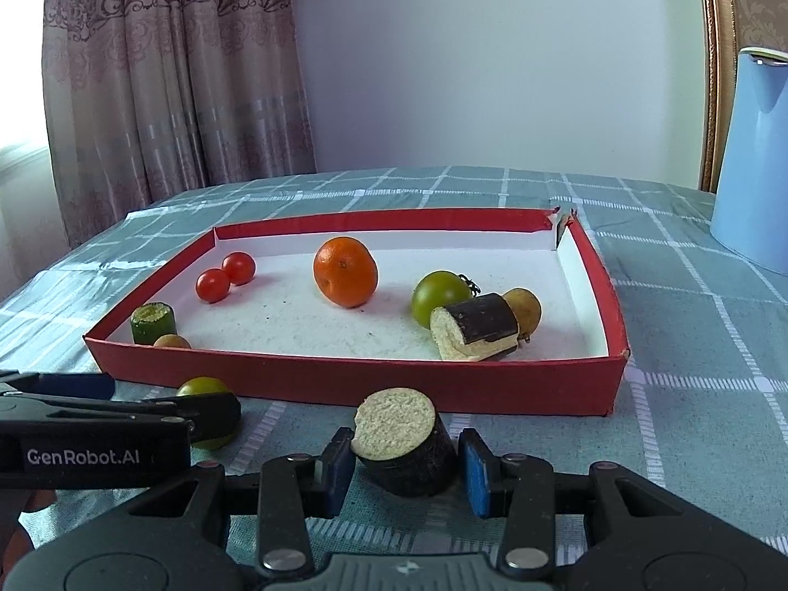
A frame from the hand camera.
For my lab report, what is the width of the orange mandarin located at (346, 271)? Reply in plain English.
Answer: Roughly 0.039 m.
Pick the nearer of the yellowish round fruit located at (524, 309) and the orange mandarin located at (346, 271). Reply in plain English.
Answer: Closer: the yellowish round fruit
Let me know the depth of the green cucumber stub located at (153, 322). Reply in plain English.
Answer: 0.229 m.
